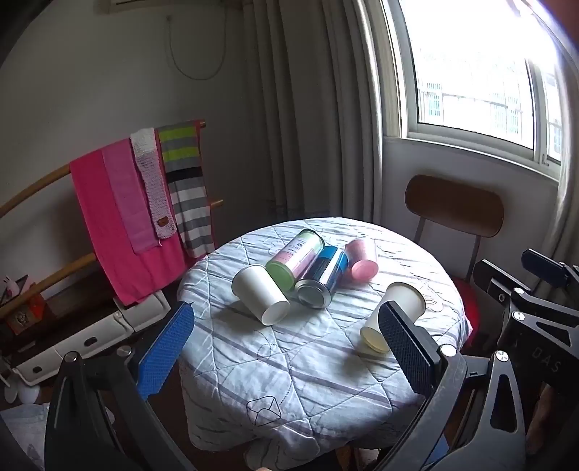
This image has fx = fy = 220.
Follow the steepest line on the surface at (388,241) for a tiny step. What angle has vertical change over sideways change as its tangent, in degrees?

0 degrees.

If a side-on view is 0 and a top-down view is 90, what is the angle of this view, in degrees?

28 degrees.

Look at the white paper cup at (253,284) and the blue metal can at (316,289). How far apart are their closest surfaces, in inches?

1.0 in.

